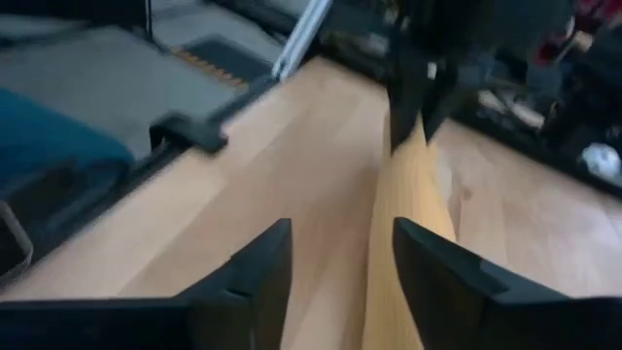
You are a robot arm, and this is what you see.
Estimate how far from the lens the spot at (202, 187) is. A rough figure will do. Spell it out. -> Two hundred twenty-seven millimetres
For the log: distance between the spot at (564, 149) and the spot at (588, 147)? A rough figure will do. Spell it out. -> Twenty-seven millimetres
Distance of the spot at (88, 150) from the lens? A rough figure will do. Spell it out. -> Two hundred twenty millimetres
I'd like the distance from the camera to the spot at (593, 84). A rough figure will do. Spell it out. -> Three hundred fifty-six millimetres
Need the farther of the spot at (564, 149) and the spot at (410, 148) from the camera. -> The spot at (564, 149)
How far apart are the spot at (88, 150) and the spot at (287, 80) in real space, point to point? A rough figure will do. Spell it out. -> Two hundred seventeen millimetres
